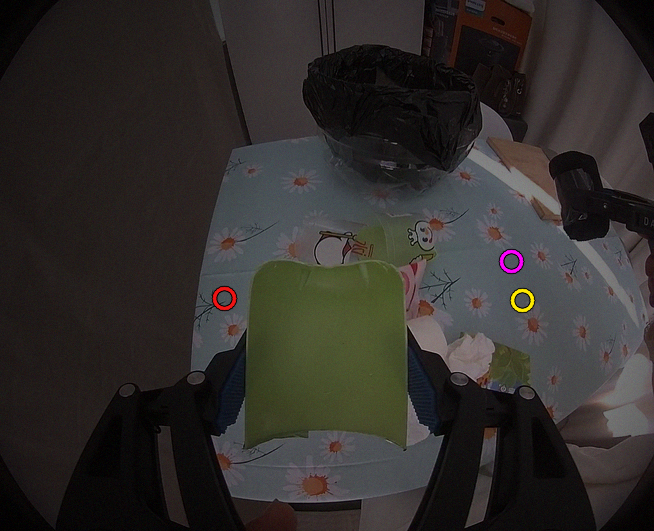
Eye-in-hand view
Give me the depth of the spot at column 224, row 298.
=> approximately 30.0 cm
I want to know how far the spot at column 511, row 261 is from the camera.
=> approximately 30.4 cm
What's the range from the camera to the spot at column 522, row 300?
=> approximately 27.3 cm
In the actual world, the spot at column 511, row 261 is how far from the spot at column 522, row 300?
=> approximately 6.3 cm
